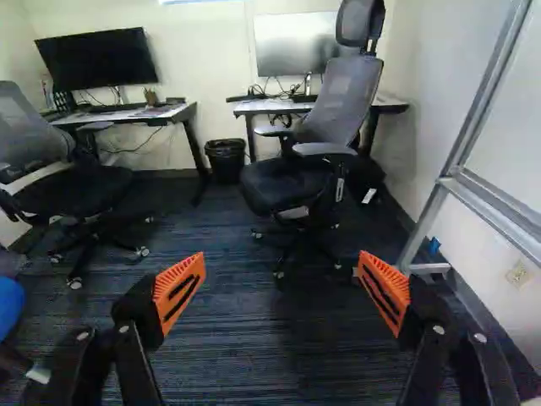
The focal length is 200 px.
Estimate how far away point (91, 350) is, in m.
0.096
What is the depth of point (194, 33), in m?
1.528
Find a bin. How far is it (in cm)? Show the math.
Position in the image: (224, 152)
Edge pixels: (225, 139), (225, 183)
Span in pixels = 183 - 139 = 44 px
Real span ≈ 43.3 cm
Distance = focal length · real span / span in pixels = 200 · 43.3 / 44 = 196.8 cm
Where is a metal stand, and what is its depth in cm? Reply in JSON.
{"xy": [508, 216], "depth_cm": 53.8}
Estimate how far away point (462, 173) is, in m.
0.696
